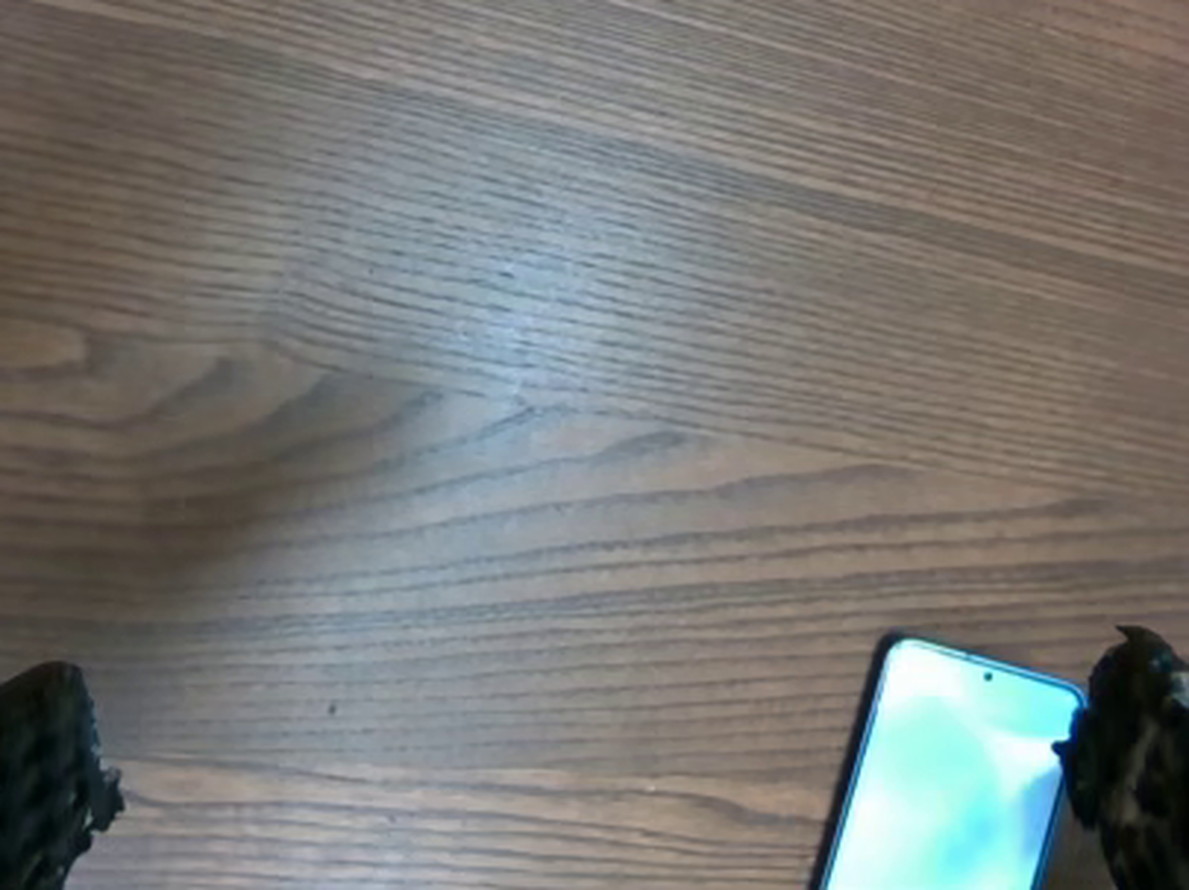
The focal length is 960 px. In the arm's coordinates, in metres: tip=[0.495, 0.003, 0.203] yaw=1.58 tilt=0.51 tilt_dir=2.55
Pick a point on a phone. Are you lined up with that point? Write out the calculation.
Phone: pixel (943, 823)
Going straight down, the gripper lands at: (354, 462)
Error right in the image ≈ 0.216 m
Error up in the image ≈ -0.142 m
Image right, in the arm's axes = (cos(yaw), sin(yaw)) = (cos(1.58), sin(1.58)) = (-0.009, 1.000)
Image up, in the arm's axes = (-sin(yaw), cos(yaw)) = (-1.000, -0.009)
Move = error right × image right + error up × image up = 0.216 × (-0.009, 1.000) + (-0.142) × (-1.000, -0.009) = (0.140, 0.217) m
Target = tip + move = (0.495, 0.003) + (0.140, 0.217) = (0.635, 0.220) m
Distance to move = √(0.140² + 0.217²) = 0.258 m
Lined up (within 0.02 m)? 0.258 ≥ 0.02, so no
